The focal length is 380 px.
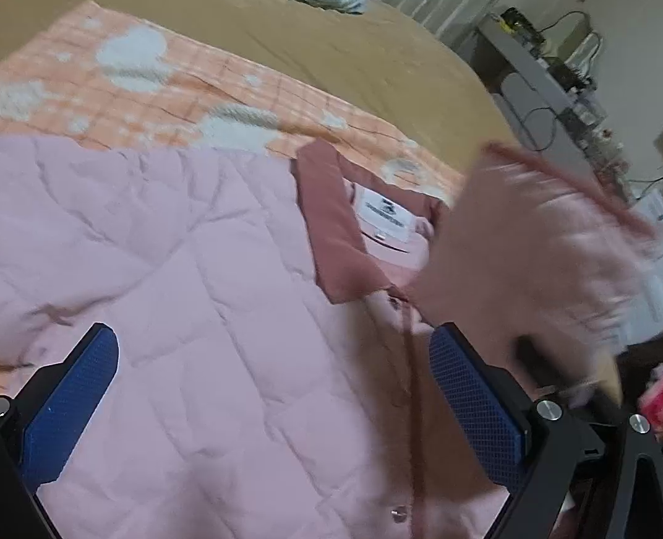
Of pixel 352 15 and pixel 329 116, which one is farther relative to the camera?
pixel 352 15

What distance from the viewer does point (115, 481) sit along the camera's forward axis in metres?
0.155

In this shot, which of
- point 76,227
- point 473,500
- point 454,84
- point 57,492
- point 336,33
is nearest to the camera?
point 57,492

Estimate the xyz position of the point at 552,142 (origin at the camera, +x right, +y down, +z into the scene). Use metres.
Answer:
(1.164, -0.596, 1.642)

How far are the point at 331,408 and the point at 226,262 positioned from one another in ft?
0.435

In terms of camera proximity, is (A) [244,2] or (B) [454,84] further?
(B) [454,84]

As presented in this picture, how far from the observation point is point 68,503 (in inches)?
5.19

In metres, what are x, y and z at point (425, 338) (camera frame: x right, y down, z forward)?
(0.093, 0.068, 0.361)

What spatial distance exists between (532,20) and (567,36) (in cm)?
30.9

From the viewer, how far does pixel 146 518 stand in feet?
0.506

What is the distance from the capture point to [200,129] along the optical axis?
1.173 feet

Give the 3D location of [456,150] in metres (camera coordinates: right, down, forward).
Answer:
(0.261, -0.233, 0.723)

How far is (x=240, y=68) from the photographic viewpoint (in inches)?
17.89

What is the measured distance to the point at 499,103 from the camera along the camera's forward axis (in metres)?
1.990

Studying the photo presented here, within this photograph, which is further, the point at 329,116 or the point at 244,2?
the point at 244,2

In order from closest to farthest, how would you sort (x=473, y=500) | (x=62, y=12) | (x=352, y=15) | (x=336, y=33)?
(x=473, y=500)
(x=62, y=12)
(x=336, y=33)
(x=352, y=15)

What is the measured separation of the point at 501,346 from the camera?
8.93 inches

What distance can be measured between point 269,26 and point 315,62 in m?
0.113

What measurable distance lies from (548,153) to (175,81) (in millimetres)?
1858

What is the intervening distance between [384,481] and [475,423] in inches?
8.24

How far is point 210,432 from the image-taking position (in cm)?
20.4

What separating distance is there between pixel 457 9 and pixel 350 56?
7.069ft

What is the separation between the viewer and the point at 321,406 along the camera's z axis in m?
0.262
